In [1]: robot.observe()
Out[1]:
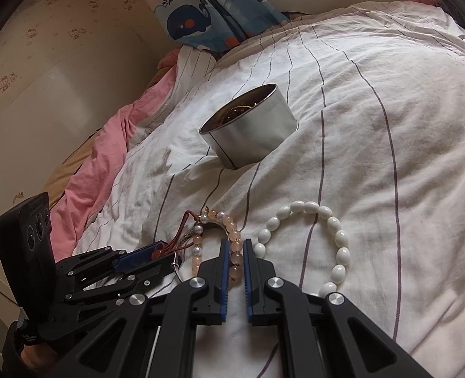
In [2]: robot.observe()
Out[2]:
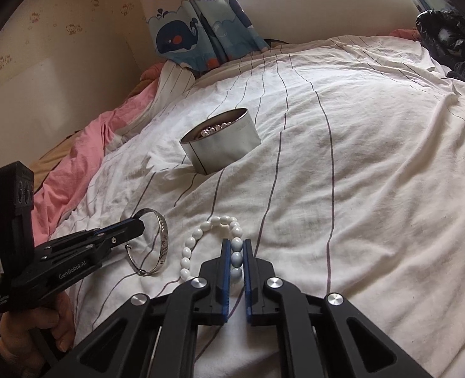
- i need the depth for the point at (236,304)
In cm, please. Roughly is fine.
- 9 cm
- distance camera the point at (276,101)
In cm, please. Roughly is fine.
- 32 cm
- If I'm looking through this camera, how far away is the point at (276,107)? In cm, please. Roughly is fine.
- 30 cm
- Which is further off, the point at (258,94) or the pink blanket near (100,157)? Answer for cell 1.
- The pink blanket near (100,157)
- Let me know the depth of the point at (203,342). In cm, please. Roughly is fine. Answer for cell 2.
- 8 cm
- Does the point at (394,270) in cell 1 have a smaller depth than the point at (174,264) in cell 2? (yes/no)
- Yes
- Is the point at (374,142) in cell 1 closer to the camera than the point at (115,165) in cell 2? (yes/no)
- Yes
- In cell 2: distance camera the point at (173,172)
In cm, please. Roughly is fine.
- 24 cm
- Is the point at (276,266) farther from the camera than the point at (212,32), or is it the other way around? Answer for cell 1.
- The point at (212,32)
